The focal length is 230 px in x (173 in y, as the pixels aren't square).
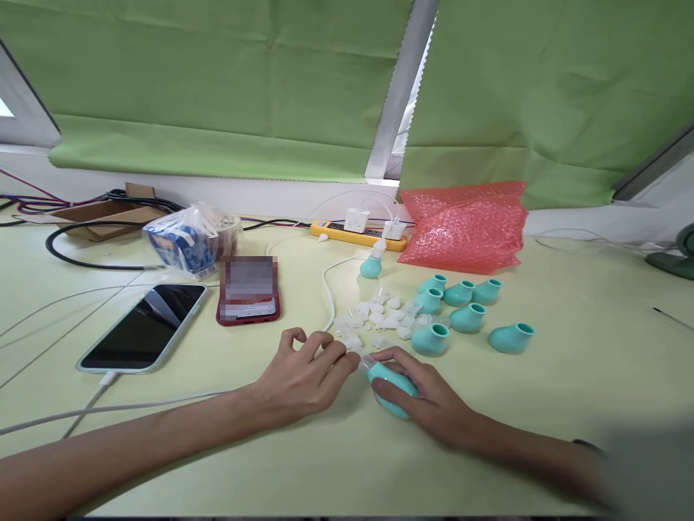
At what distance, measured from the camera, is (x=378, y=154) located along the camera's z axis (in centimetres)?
55.9

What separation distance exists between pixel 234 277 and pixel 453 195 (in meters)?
0.495

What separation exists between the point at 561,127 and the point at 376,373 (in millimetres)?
765

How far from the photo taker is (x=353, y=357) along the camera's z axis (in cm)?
19.5

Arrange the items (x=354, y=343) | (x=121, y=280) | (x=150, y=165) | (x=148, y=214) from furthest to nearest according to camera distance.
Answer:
(x=150, y=165) → (x=148, y=214) → (x=121, y=280) → (x=354, y=343)

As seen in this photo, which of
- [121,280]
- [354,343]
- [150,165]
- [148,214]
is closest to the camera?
[354,343]

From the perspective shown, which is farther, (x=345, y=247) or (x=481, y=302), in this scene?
(x=345, y=247)

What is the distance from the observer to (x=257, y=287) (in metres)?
0.358

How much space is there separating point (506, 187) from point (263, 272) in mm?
525

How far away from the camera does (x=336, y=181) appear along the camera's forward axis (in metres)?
0.541

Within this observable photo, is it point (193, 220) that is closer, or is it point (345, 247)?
point (193, 220)

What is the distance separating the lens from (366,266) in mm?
402

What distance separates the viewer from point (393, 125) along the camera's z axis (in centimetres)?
51.6

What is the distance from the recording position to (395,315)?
0.328m

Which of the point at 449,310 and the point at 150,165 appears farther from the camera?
the point at 150,165

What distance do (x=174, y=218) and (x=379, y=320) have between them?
33.7 cm

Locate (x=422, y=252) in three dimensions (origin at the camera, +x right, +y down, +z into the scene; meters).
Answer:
(0.145, -0.021, 0.461)

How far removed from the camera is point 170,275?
335 millimetres

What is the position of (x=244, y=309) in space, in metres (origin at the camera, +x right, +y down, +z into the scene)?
(-0.137, 0.087, 0.295)

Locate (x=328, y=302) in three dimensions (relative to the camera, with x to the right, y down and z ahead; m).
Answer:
(-0.028, 0.082, 0.338)

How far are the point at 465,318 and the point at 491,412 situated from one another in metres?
0.127

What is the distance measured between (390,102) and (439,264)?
1.478 ft

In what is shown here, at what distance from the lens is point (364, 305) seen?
0.340 meters
